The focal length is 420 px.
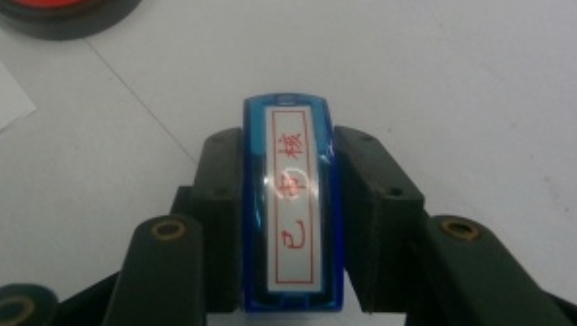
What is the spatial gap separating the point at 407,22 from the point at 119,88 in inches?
4.63

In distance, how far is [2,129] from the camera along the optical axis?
14.4cm

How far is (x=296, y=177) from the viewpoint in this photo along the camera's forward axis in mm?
83

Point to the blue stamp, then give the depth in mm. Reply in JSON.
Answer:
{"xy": [292, 198], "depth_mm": 82}

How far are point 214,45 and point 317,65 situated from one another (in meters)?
0.041

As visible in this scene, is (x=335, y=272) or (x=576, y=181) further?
(x=576, y=181)

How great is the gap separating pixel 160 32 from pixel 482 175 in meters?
0.132

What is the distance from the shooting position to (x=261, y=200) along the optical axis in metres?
0.082

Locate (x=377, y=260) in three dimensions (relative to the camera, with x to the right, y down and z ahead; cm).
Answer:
(1.6, 1.7, 7.9)

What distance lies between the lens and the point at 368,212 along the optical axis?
0.078 metres

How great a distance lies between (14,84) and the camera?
0.493 feet

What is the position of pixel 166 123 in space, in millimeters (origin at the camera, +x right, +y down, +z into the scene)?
(-45, -15, 150)

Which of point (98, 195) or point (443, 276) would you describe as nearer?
point (443, 276)

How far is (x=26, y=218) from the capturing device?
5.28 inches

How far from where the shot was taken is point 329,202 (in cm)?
8.4

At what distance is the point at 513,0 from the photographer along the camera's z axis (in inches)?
7.17

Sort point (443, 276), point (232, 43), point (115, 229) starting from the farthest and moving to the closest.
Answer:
point (232, 43)
point (115, 229)
point (443, 276)

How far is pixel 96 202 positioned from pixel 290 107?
0.085 metres
